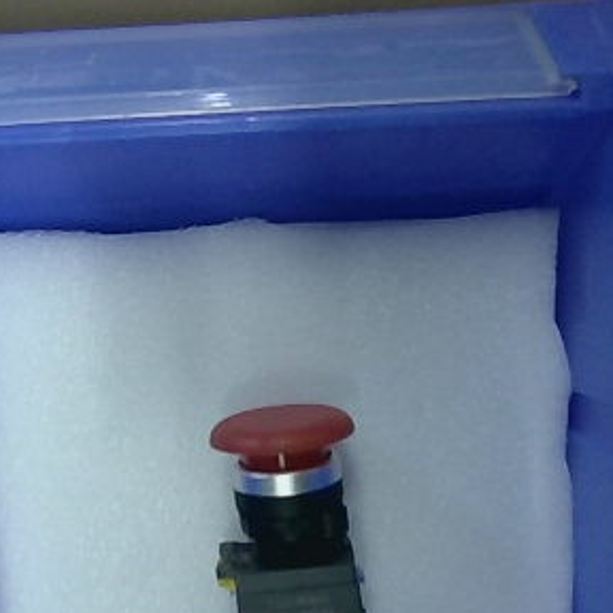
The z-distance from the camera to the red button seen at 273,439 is 247 mm.
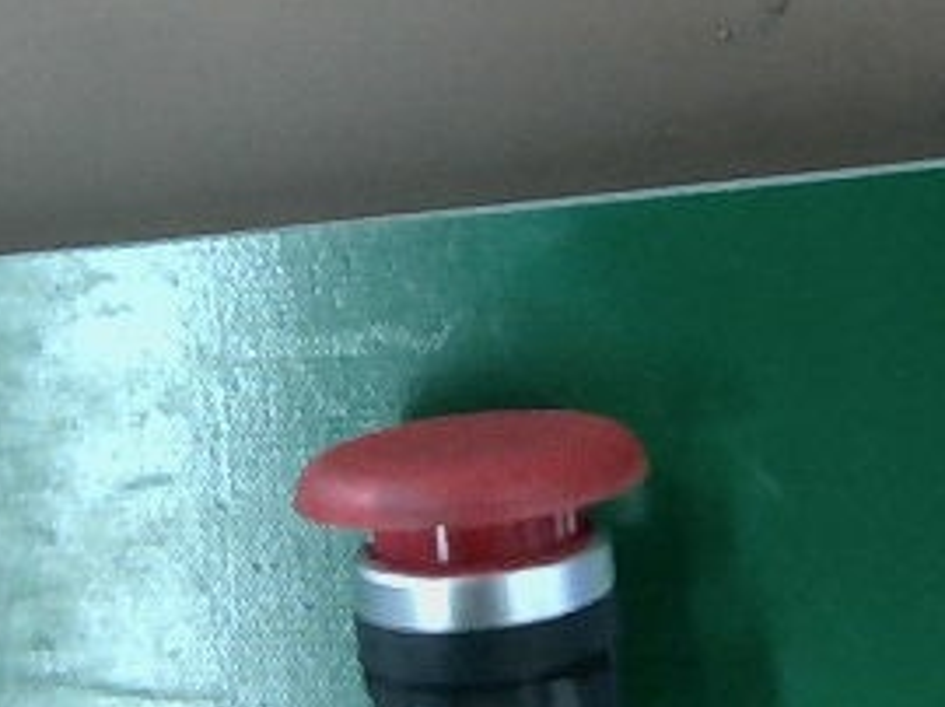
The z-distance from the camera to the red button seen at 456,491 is 180 mm.
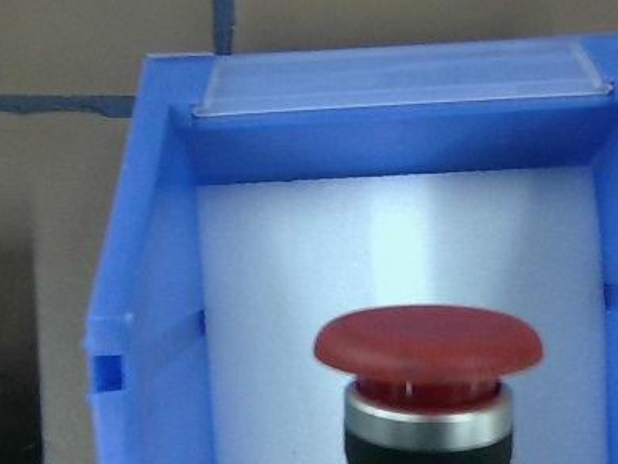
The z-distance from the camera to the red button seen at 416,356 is 136 mm.
